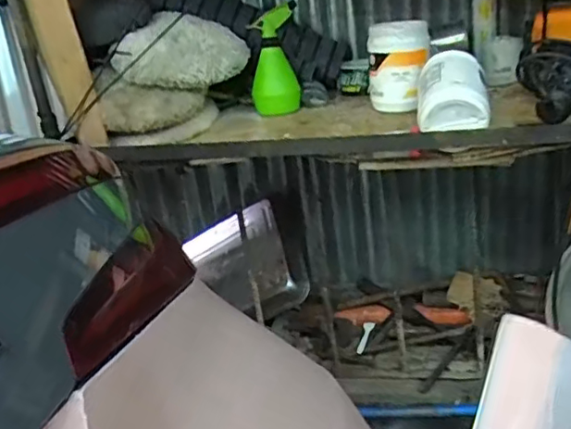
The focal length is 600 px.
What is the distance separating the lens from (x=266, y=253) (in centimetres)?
134.9

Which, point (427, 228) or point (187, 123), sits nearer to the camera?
point (187, 123)

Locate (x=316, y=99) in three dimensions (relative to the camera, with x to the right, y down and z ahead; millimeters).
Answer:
(57, -209, 1100)

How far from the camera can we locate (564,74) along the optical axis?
83.0 cm

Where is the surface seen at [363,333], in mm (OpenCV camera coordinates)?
(175, 267, 1349)

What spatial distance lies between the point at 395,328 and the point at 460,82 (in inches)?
25.49

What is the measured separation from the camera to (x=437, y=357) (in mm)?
1250

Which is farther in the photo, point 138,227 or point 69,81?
point 69,81

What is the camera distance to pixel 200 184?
1.48 m

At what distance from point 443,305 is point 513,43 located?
0.58 meters

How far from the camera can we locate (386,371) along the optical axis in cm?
126.4

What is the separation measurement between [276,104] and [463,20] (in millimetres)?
414

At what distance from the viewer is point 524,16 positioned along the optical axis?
3.629ft

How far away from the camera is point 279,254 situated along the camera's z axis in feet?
4.46

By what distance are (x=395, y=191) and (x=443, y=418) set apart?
0.49 meters

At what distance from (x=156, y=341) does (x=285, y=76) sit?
70.1 centimetres

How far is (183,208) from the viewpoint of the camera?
149.7cm

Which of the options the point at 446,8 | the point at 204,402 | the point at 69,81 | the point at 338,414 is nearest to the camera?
the point at 204,402

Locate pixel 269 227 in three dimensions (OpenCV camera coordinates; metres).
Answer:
(-0.036, 0.030, 1.369)

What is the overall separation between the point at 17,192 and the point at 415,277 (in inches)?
50.35

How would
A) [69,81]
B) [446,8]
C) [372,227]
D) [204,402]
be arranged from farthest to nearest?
1. [372,227]
2. [446,8]
3. [69,81]
4. [204,402]

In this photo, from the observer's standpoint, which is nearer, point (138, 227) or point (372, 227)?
point (138, 227)

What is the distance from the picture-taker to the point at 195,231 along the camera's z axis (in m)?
1.54
